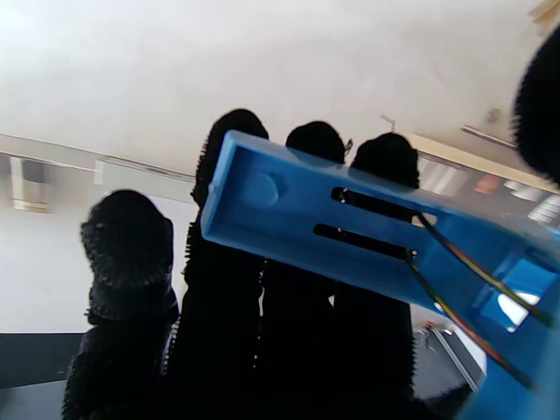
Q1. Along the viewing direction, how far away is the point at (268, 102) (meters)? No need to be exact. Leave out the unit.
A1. 0.55

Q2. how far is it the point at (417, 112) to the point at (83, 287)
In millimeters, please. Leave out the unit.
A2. 784

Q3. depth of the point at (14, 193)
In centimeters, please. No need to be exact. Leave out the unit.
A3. 55

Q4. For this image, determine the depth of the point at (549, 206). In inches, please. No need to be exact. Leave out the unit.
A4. 33

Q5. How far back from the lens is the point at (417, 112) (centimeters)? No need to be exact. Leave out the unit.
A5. 61

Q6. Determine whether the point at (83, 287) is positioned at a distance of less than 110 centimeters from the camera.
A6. yes

